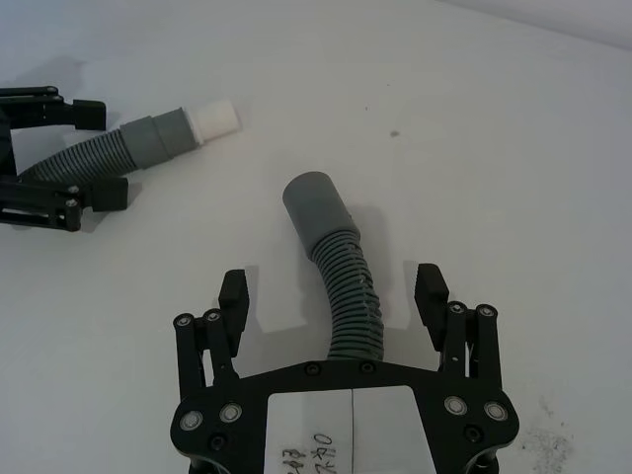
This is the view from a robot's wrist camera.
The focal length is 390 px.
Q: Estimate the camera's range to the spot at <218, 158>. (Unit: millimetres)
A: about 222 millimetres
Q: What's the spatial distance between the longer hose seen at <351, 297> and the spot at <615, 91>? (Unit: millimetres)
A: about 229 millimetres
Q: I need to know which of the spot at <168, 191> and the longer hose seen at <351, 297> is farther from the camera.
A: the spot at <168, 191>
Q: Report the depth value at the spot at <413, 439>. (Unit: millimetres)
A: about 96 millimetres
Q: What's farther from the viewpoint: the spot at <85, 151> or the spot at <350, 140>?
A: the spot at <350, 140>
